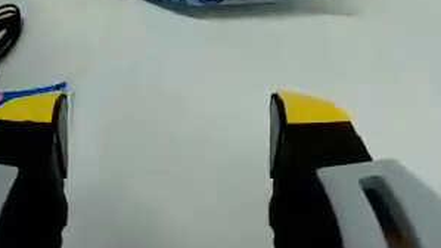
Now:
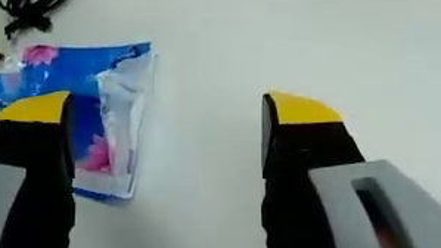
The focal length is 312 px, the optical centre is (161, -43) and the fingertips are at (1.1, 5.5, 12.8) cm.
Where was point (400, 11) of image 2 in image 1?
[267, 38]
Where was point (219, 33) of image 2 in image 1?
[123, 71]
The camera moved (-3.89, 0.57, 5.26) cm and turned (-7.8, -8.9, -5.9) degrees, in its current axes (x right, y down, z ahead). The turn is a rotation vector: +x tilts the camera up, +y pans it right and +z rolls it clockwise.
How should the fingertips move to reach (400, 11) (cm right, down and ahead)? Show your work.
Match in image 1: (267, 38)
Lens distortion: too large to triangulate
Depth by eye: about 13.3 cm
Right of the camera: about 13.2 cm
Down from the camera: about 3.0 cm
From the fingertips = (right, down, depth) - fingertips = (13.2, 3.0, 13.3) - (1.1, 5.5, 12.8) = (12.1, -2.5, 0.5) cm
If I closed now, would that point be between the fingertips? no
